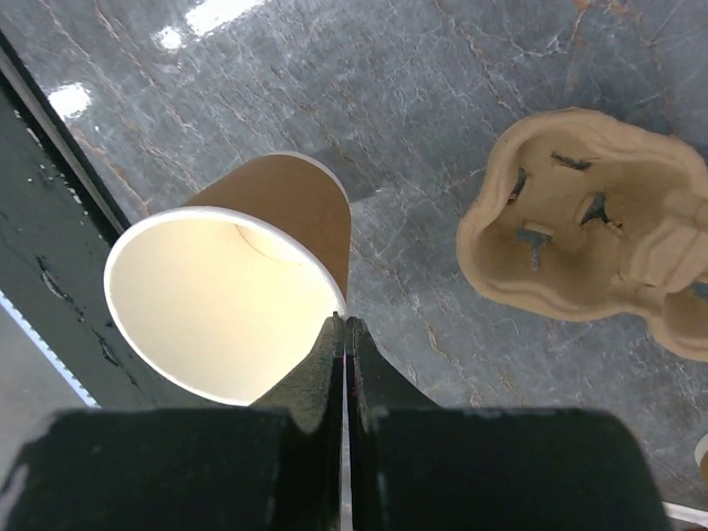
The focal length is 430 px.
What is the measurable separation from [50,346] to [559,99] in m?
0.421

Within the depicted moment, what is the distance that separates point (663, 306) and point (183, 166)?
29.1cm

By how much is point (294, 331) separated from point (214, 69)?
161 millimetres

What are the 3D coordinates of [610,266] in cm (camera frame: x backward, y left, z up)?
(-23.2, -13.9, 0.0)

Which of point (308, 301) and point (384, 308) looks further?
point (384, 308)

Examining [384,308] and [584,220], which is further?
[384,308]

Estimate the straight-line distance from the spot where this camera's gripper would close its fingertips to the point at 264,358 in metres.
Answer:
0.046

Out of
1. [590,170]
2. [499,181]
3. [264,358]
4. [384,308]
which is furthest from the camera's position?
[384,308]

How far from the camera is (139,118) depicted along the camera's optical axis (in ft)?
0.866

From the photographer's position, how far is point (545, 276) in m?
0.239

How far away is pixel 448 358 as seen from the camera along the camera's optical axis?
0.313 metres

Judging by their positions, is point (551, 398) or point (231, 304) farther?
point (551, 398)

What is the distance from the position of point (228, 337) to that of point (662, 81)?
24.3 centimetres

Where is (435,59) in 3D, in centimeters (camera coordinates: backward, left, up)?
(-22.5, -4.4, 10.9)

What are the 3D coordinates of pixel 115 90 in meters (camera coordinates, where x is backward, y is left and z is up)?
(-0.258, 0.142, 0.106)

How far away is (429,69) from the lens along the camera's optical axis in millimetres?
228

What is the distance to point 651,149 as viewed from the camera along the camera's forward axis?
7.46 inches

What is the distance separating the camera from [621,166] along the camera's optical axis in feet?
0.737

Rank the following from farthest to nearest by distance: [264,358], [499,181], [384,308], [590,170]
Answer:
1. [384,308]
2. [590,170]
3. [499,181]
4. [264,358]

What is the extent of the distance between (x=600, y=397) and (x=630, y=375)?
0.027 m

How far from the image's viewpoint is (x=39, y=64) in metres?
0.258

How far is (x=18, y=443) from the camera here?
437 mm

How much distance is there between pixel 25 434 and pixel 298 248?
46.6 cm

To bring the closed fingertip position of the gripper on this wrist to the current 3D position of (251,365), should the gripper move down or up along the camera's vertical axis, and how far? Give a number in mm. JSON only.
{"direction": "down", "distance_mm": 19}

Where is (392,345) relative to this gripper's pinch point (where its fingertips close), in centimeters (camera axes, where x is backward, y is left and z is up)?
(-16.6, -3.1, -3.7)

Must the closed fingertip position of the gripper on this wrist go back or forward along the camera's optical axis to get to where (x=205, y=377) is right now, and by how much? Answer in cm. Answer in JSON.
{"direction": "forward", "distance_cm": 1.9}

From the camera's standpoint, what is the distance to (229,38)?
0.771 ft
